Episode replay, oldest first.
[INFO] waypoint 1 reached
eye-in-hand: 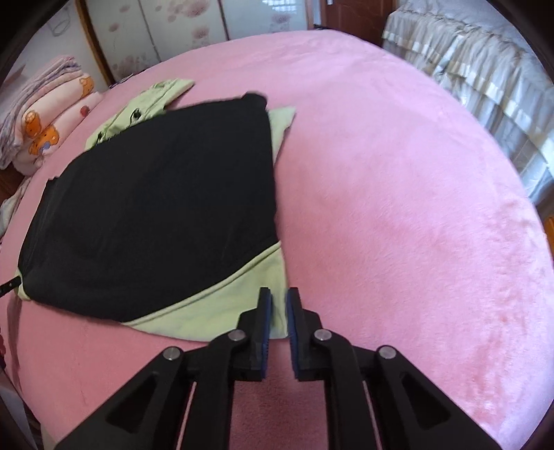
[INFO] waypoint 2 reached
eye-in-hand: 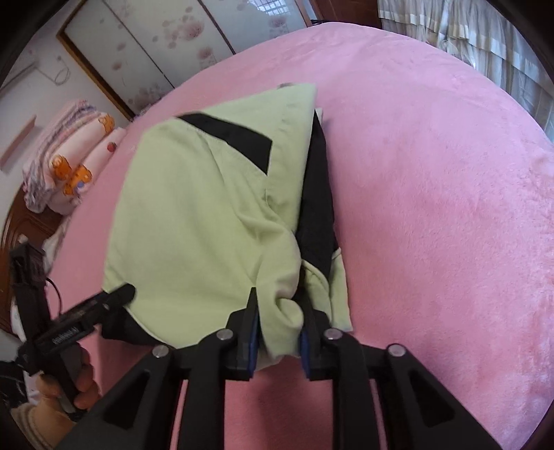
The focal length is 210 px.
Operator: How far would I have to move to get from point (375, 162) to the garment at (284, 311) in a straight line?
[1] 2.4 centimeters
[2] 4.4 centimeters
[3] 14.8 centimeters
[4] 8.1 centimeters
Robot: 3
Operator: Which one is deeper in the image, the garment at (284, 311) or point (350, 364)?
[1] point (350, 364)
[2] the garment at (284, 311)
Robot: 2
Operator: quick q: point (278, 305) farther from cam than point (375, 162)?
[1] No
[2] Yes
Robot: 1
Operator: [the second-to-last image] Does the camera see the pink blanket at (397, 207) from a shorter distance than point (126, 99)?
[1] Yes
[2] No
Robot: 1
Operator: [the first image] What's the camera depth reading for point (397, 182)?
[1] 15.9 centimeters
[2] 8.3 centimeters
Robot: 1
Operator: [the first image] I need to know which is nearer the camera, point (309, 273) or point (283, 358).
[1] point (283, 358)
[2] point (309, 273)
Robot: 1
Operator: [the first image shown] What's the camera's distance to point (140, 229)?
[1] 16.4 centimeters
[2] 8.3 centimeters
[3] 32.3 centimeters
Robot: 1
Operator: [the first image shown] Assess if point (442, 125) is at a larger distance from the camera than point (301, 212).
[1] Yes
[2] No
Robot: 1
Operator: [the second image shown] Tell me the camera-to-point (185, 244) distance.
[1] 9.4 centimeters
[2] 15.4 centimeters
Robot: 2
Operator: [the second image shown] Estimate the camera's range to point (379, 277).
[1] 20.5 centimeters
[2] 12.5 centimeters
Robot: 2
